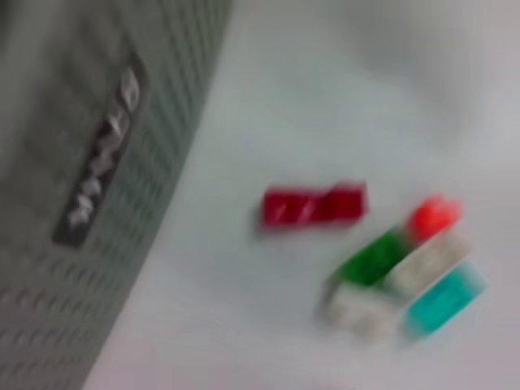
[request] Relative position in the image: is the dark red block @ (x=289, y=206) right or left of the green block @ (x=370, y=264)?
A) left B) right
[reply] A
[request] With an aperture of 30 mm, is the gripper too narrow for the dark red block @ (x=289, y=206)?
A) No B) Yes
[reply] A
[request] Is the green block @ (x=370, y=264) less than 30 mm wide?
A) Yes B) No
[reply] A
